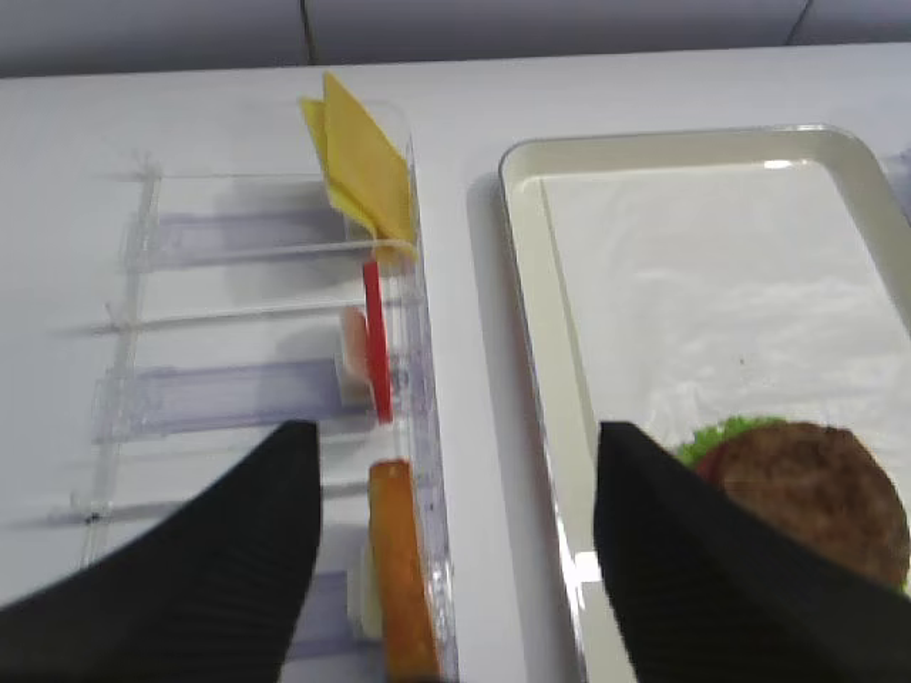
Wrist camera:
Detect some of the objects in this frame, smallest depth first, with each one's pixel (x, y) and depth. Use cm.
brown burger patty: [822, 488]; 33.5 cm
green lettuce: [691, 454]; 35.8 cm
yellow cheese slice: [313, 110]; 39.9 cm
yellow cheese slice: [360, 161]; 40.4 cm
white tray: [671, 285]; 43.7 cm

